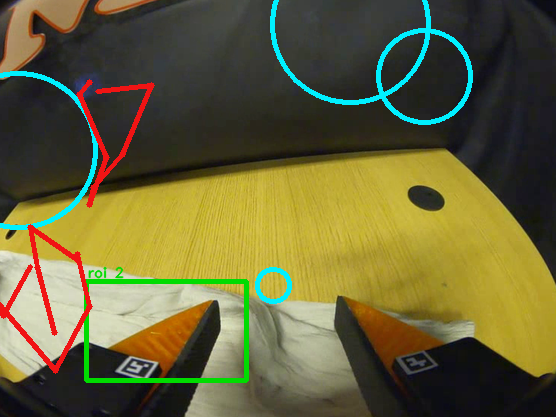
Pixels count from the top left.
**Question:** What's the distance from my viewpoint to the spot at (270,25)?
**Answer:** approximately 231 mm

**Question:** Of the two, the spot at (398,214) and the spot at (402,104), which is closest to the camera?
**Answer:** the spot at (398,214)

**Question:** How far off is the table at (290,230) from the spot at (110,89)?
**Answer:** approximately 349 mm

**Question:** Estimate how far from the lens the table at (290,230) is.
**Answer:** approximately 281 mm

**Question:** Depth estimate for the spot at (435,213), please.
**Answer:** approximately 271 mm

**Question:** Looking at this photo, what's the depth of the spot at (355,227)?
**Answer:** approximately 272 mm

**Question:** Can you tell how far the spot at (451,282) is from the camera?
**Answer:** approximately 194 mm

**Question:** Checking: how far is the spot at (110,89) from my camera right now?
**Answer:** approximately 257 mm

